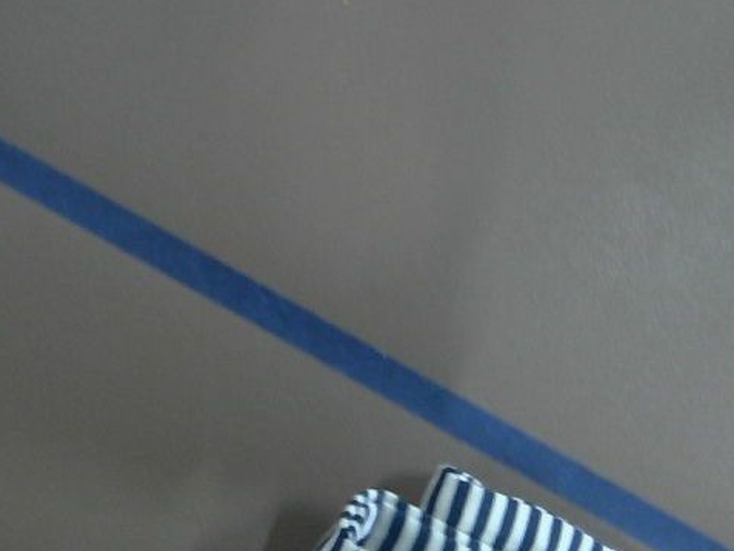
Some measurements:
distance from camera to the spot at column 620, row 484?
The camera is 0.198 meters from the spot at column 620, row 484.
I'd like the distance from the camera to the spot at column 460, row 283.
Roughly 0.198 meters from the viewpoint.
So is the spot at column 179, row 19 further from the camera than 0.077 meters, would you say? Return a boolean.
True
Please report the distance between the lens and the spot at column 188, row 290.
I'd estimate 0.185 meters.
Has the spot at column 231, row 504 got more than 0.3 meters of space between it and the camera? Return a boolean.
False
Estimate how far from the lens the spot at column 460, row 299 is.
It's about 0.197 meters away.
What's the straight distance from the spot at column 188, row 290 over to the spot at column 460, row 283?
Looks like 0.073 meters.
